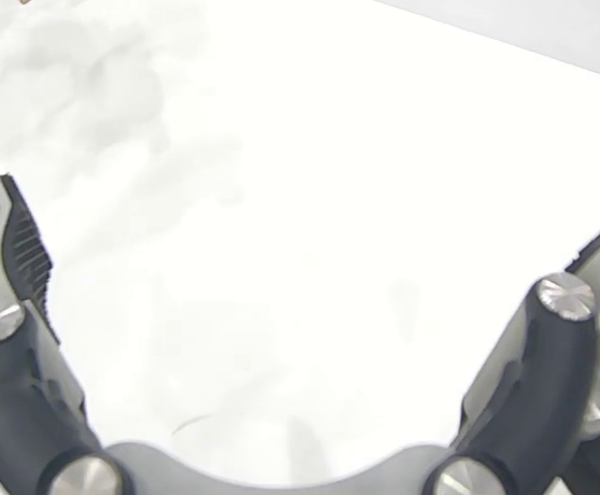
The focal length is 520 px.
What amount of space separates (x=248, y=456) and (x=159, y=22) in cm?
36.9

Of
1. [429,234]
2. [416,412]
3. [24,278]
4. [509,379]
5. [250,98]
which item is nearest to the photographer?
[509,379]

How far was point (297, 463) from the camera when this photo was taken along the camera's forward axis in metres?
0.267

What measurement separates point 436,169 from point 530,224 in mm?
61

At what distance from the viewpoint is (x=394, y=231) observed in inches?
11.52

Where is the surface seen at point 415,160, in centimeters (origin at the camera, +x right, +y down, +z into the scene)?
(6.9, -5.3, 30.5)

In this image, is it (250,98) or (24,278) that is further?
(250,98)

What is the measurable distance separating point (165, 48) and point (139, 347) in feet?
0.838

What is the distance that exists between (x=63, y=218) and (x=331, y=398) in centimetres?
24.5

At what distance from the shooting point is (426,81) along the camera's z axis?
322 mm

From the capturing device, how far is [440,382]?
0.843 feet

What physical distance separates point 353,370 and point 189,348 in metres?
0.097

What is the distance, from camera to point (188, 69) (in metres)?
0.408

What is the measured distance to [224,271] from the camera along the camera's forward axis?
1.059 feet

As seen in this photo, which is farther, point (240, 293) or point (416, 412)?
point (240, 293)

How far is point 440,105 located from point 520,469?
280 mm

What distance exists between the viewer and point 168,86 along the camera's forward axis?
409 millimetres

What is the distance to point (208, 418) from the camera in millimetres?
292

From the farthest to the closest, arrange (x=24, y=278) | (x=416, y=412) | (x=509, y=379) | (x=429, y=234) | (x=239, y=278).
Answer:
(x=239, y=278) > (x=429, y=234) > (x=416, y=412) > (x=24, y=278) > (x=509, y=379)

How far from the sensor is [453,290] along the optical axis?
0.886 feet

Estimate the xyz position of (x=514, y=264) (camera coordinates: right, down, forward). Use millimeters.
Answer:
(108, 7, 263)

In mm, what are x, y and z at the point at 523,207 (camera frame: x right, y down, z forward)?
(118, -22, 271)
